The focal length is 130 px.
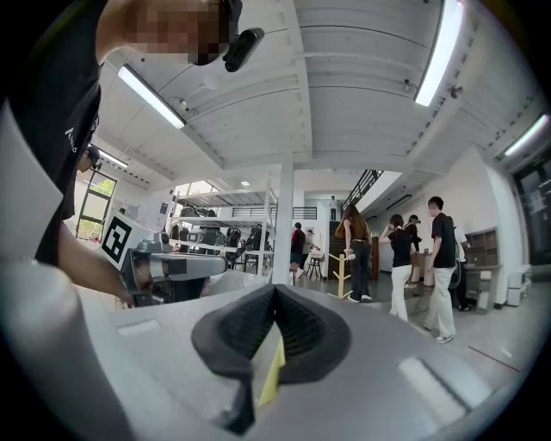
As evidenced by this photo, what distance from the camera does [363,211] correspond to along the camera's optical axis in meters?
4.655

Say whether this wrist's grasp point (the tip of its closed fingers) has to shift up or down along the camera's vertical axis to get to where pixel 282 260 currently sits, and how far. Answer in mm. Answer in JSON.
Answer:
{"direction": "down", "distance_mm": 613}

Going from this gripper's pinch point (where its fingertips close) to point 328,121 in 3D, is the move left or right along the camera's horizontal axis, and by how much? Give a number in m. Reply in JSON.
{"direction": "right", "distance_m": 0.831}

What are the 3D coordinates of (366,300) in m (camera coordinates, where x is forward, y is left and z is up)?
(1.844, -1.622, -1.448)

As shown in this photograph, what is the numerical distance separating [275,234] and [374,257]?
341.9 centimetres

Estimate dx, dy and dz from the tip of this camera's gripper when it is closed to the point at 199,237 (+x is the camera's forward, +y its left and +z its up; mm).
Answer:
(1946, 1324, -250)

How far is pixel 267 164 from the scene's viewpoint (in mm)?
2581

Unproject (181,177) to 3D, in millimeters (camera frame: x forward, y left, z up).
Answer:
(3407, 2946, 1330)

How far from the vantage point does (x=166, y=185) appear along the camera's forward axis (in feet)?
11.665

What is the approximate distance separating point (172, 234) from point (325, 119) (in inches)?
266.21

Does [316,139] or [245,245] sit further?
[316,139]

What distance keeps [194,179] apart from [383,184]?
5268 mm

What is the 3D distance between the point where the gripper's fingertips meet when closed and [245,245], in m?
1.655

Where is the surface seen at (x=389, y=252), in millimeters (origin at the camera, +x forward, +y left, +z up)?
(4083, -4460, -1299)

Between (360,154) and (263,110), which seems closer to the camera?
(263,110)

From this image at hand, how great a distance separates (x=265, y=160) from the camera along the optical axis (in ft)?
8.582

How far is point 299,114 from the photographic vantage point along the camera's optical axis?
5.427 feet

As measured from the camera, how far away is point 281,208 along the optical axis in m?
2.268

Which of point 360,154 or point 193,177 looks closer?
point 360,154

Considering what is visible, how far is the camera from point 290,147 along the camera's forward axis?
2.372m

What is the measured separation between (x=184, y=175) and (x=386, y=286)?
6.394 meters

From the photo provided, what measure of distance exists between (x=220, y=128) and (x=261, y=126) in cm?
74.4

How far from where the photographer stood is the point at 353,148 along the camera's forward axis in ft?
6.937

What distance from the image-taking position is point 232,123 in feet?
6.090

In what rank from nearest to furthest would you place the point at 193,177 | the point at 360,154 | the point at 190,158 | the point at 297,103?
the point at 297,103 → the point at 360,154 → the point at 190,158 → the point at 193,177

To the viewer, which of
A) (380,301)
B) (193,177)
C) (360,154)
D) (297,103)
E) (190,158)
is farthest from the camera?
(193,177)

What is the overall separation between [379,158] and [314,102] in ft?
5.636
